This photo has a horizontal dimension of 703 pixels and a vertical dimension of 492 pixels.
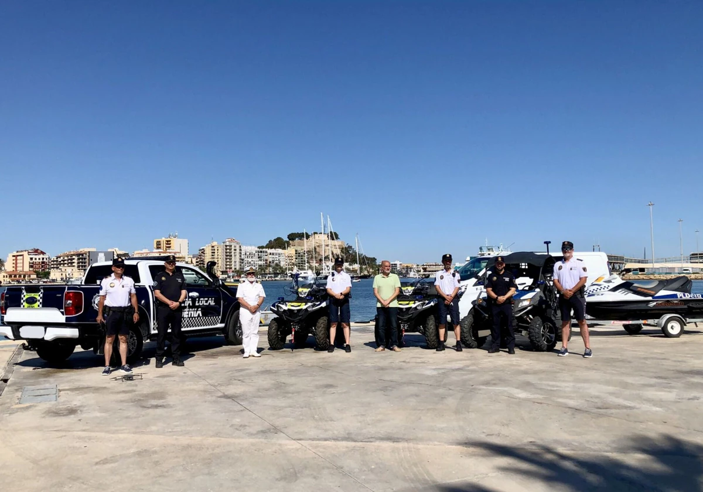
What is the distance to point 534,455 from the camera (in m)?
4.62

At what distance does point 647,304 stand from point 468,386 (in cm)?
797

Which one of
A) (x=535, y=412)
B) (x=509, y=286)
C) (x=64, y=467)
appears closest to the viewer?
(x=64, y=467)

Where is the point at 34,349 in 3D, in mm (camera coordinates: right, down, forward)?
(-5346, 1742, 9812)

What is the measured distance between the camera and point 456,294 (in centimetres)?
1112

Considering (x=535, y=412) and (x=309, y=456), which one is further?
(x=535, y=412)

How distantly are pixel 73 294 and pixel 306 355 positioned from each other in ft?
13.5

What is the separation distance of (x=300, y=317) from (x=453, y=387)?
4430 mm

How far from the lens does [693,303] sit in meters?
13.3

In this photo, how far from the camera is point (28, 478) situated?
4.25 metres

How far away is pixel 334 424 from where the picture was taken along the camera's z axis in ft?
18.6

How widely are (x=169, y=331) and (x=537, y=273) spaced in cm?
809

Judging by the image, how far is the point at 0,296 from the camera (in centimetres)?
938

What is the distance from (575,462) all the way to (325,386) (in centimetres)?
380

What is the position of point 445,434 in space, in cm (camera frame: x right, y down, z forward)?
(85, 171, 529)

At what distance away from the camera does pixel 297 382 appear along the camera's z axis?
26.1 feet

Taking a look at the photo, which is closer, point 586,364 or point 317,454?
point 317,454

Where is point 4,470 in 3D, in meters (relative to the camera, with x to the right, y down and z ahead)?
(-2.66, 1.72, 4.46)

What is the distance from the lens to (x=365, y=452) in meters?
4.82

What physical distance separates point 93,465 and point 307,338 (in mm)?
9524

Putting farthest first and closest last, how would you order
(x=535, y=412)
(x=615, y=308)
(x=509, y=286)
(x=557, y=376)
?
(x=615, y=308) → (x=509, y=286) → (x=557, y=376) → (x=535, y=412)

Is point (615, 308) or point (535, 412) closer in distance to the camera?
point (535, 412)

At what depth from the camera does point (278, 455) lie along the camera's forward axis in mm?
4742
